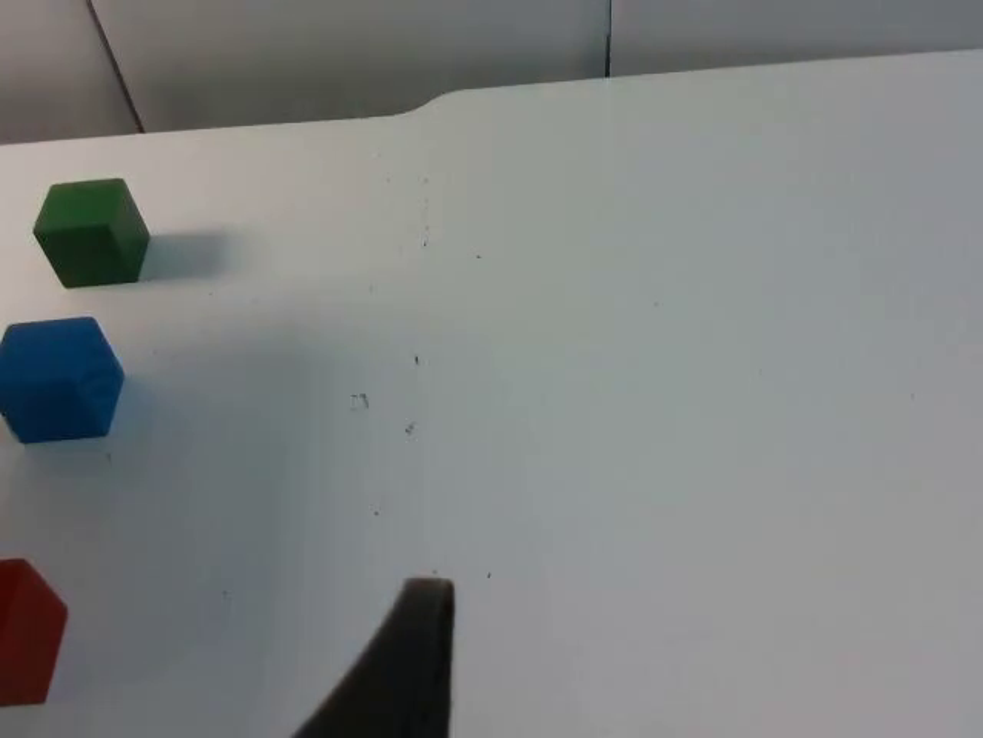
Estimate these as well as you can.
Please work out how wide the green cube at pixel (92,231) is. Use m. 0.072 m
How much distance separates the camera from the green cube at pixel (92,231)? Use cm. 61.5 cm
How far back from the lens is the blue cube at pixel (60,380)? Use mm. 524 mm
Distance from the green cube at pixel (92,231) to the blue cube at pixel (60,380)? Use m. 0.135 m
